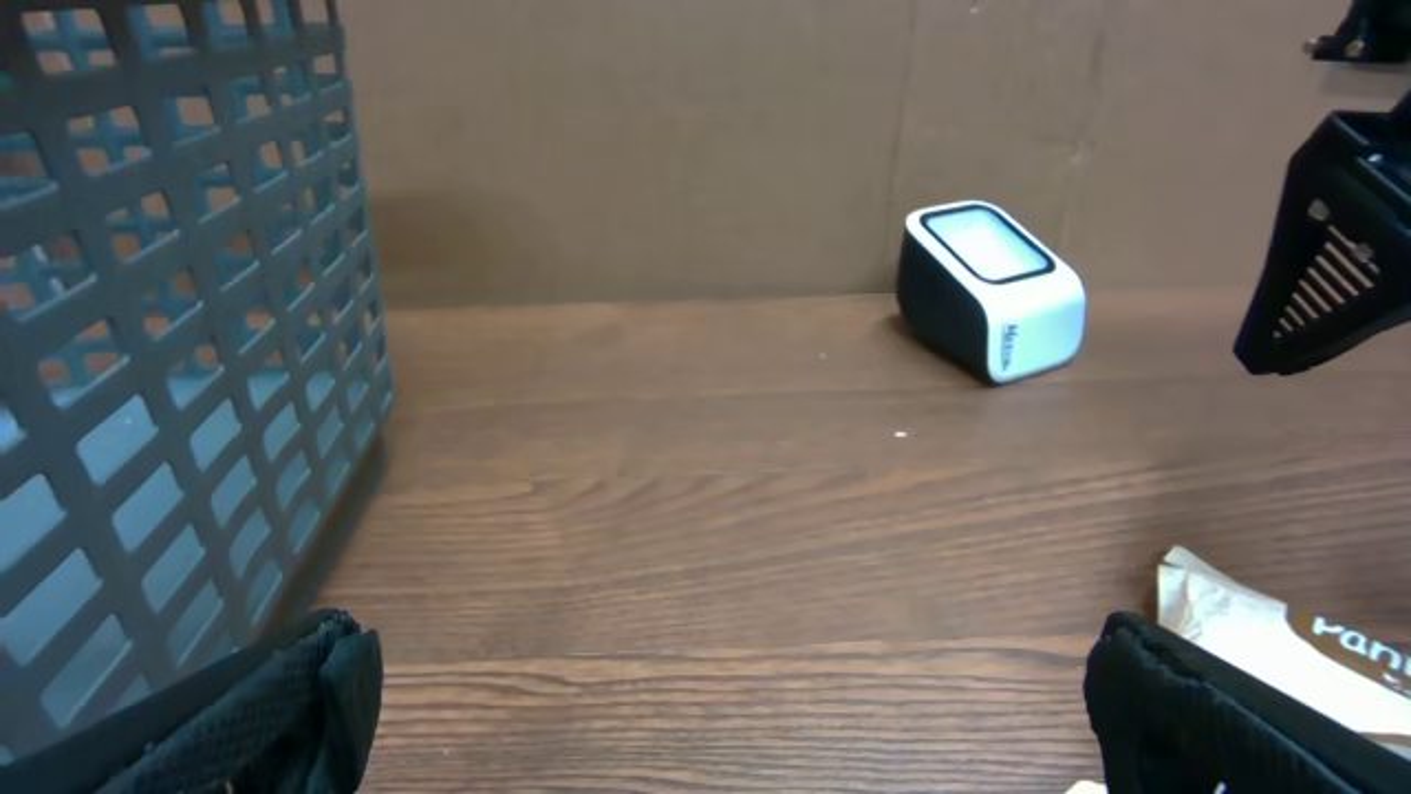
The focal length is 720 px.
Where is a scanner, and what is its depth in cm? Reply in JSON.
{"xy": [995, 287], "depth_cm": 46.2}
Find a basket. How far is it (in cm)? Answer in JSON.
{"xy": [199, 331], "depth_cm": 21.7}
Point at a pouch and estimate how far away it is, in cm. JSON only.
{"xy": [1293, 629], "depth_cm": 26.1}
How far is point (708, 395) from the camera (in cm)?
47.7
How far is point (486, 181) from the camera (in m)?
0.58
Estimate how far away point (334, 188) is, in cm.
31.5
